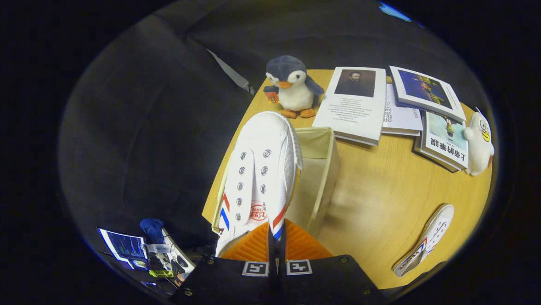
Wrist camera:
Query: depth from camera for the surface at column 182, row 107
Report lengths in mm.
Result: 709
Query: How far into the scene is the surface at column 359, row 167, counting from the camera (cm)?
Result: 33.1
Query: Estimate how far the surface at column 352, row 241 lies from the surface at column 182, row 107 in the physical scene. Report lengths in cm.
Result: 98.2
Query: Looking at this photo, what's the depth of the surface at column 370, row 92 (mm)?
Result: 295
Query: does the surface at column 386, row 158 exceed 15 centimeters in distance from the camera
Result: yes
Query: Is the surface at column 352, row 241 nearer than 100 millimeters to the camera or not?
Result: no
